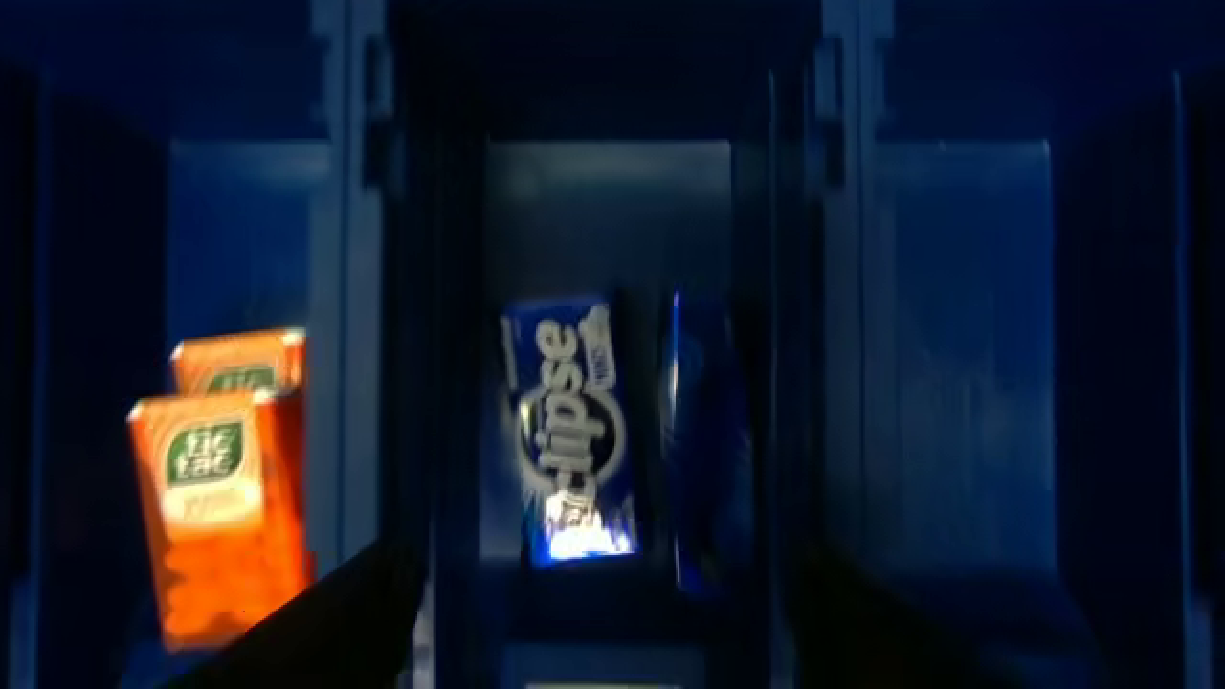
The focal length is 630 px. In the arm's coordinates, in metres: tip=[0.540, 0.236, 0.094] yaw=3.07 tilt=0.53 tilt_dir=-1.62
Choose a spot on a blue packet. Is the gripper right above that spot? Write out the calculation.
Blue packet: pixel (571, 446)
Where the gripper would land: (615, 469)
Error right in the picture: about -0.012 m
Error up in the picture: about 0.006 m
Picture right, in the arm's axes = (cos(yaw), sin(yaw)) = (cos(3.07), sin(3.07)) = (-0.997, 0.072)
Picture up, in the arm's axes = (-sin(yaw), cos(yaw)) = (-0.072, -0.997)
Move = error right * picture right + error up * picture up = -0.012 * (-0.997, 0.072) + 0.006 * (-0.072, -0.997) = (0.012, -0.007) m
New position = tip + move = (0.540, 0.236) + (0.012, -0.007) = (0.552, 0.229) m
Distance to move = sqrt(0.012^2 + (-0.007)^2) = 0.014 m
Lined up (within 0.02 m)? 0.014 < 0.02, so yes
